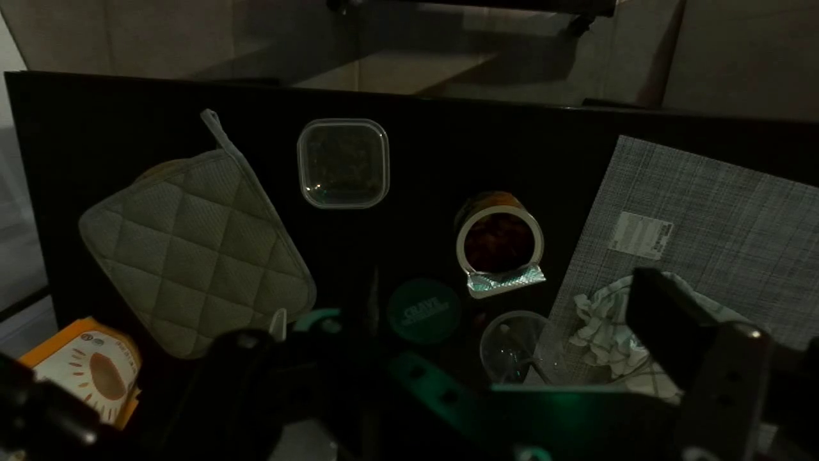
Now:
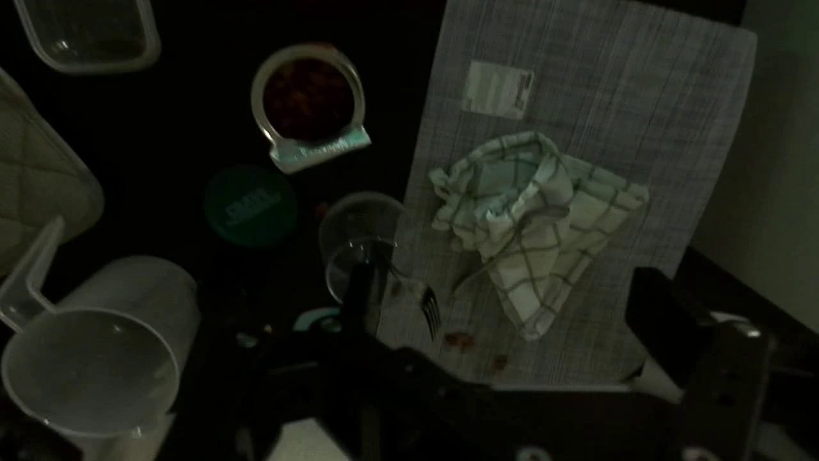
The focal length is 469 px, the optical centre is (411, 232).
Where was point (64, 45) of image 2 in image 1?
[319, 186]
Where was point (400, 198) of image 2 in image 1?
[547, 315]
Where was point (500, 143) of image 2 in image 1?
hidden
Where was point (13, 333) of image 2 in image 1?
hidden
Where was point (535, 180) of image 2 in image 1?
hidden
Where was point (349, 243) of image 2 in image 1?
[501, 350]
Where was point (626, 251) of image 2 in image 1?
hidden
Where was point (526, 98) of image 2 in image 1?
[665, 243]
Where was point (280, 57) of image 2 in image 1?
[484, 212]
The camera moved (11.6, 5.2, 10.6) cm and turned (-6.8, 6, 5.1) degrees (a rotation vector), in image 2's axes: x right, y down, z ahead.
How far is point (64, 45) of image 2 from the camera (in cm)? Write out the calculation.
In image 1: (319, 186)
Lens distortion: small
Corrected for the turn = (319, 186) rotated by (6.8, -6, -5.1) degrees = (258, 138)
Parallax in x = 258 − 64 = 194 px
Pixels from centre = 258 − 411 = -153 px
Depth = (focal length × move right − pixels from centre × move ahead) / parallax = (469 × 11.6 − (-153) × 10.6) / 194 = (5440.4 − (-1621.8)) / 194 = 7062.2 / 194 = 36.4 cm
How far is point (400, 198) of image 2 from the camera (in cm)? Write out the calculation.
In image 1: (547, 315)
Lens distortion: small
Corrected for the turn = (547, 315) rotated by (6.8, -6, -5.1) degrees = (498, 247)
Parallax in x = 498 − 400 = 98 px
Pixels from centre = 498 − 411 = 87 px
Depth = (focal length × move right − pixels from centre × move ahead) / parallax = (469 × 11.6 − 87 × 10.6) / 98 = (5440.4 − 922.2) / 98 = 4518.2 / 98 = 46.1 cm
